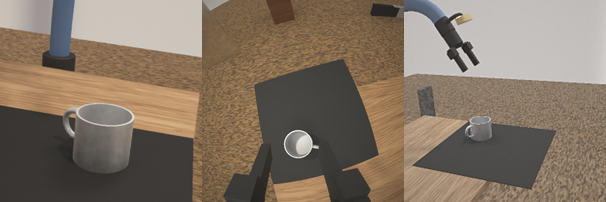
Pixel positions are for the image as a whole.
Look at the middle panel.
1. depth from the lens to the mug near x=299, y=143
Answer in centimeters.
About 43.2 cm from the camera.
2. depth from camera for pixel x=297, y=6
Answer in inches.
Pixel x=297, y=6 sits about 79.0 in away.
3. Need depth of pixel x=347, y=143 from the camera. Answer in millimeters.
Close to 419 mm.
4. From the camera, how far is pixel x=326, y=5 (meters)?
The camera is 1.943 m from pixel x=326, y=5.
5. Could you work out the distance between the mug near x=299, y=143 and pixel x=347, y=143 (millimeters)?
It comes to 174 mm.
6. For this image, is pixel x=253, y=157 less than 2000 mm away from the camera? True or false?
True
